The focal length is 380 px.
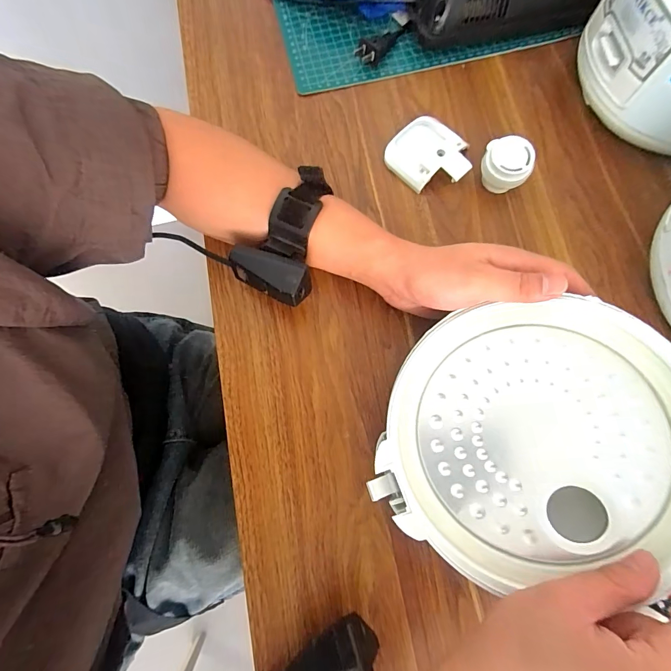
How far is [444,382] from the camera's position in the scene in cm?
29.5

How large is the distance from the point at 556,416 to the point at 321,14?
1.555 ft

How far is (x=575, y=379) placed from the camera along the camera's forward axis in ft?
0.869

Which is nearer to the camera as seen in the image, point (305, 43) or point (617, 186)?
point (617, 186)

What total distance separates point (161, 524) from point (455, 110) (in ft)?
1.715

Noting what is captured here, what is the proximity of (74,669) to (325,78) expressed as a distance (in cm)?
52.1

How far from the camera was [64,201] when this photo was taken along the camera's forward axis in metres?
0.232

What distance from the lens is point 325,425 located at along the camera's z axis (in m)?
0.324

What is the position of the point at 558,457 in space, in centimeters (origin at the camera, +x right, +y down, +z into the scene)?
(15.2, 8.3, 25.8)

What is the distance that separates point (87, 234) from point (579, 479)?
1.224ft

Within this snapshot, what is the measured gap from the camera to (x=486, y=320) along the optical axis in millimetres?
292

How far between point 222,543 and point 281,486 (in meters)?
0.106

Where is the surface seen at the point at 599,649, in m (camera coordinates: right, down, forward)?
(0.132, 0.156, 0.187)

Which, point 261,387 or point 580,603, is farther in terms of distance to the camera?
point 261,387

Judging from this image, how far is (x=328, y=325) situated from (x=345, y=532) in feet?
0.570

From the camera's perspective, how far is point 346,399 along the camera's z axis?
0.329m

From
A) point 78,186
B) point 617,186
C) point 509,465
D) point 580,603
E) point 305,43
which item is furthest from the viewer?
point 305,43

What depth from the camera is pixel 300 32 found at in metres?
0.422

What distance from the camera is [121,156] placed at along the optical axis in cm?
25.7

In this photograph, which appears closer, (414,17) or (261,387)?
(261,387)

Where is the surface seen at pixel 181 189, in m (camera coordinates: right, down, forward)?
(-0.128, -0.122, 0.314)

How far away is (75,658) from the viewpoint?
0.699 ft

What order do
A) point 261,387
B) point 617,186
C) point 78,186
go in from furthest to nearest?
point 617,186 → point 261,387 → point 78,186
